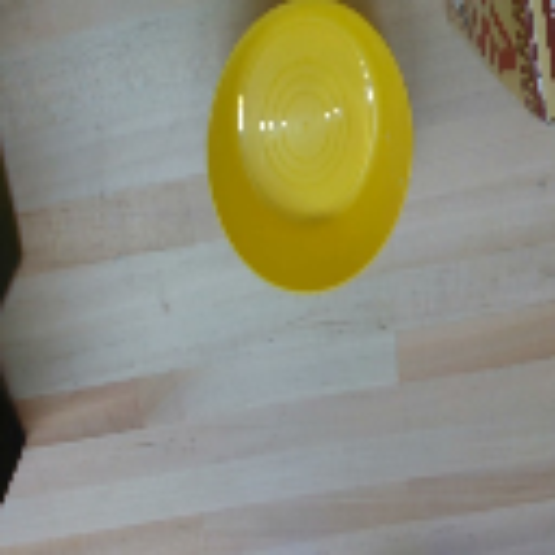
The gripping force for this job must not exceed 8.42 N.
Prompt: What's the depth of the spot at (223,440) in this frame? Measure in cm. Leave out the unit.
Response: 43.4

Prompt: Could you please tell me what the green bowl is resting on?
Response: The bowl is actually yellow, and it is resting on a light wooden surface.

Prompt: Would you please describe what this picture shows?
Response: A shiny yellow bowl sits upside down on a pale wood-plank surface, with part of a red-and-cream patterned object at the top right and dark shapes along the left edge.

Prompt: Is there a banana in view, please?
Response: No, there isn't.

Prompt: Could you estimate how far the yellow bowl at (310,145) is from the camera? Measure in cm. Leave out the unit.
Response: 35.0

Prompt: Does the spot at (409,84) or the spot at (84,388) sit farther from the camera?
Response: spot at (84,388)

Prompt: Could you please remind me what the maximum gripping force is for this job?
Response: The maximum gripping force is 8.42 N.

